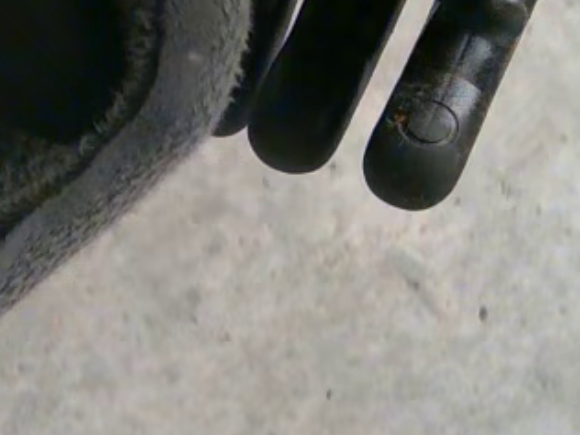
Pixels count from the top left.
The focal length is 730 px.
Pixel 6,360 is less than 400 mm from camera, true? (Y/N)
N
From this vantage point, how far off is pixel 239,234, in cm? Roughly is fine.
Somewhere near 65 cm.
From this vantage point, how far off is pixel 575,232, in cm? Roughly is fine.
Roughly 68 cm from the viewpoint.
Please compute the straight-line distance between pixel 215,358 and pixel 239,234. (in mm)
I get 112 mm.
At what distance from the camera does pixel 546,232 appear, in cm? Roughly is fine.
Depth: 68 cm.
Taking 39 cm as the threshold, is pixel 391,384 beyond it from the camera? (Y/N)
Y
